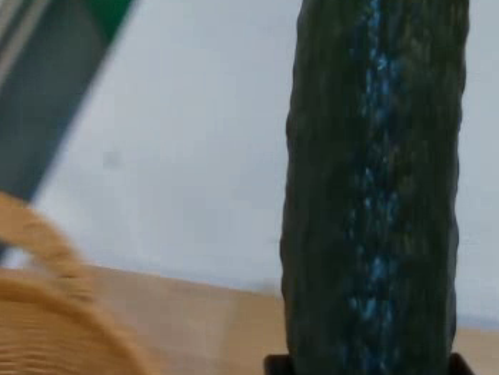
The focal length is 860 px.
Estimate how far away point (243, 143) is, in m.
0.580
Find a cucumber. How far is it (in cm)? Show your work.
Position in the image: (369, 225)
Edges: (283, 217), (454, 226)
Span in pixels = sqrt((454 - 283)**2 + (226 - 217)**2) = 171 px
Real span ~ 3.1 cm
Distance = focal length * real span / span in pixels = 860 * 3.1 / 171 = 15.6 cm
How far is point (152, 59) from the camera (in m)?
0.631
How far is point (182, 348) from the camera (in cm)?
50.7
